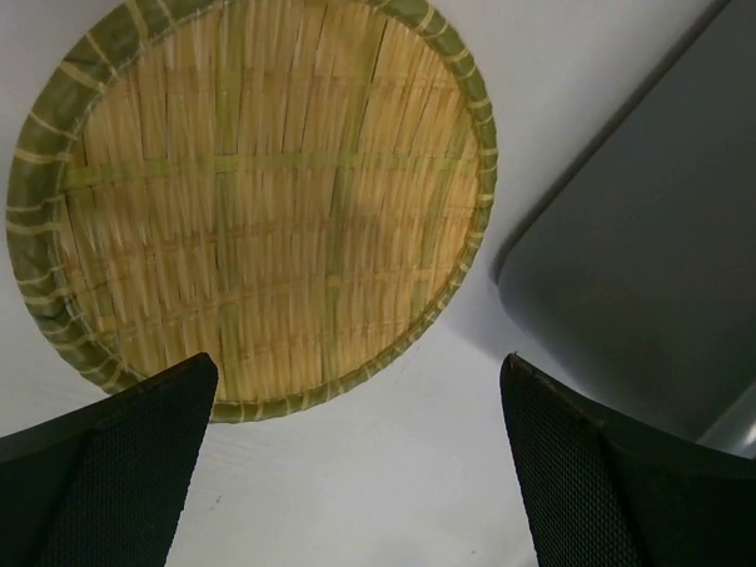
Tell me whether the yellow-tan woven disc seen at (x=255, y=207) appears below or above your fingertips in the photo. above
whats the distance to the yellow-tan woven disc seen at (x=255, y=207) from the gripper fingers about 0.071 m
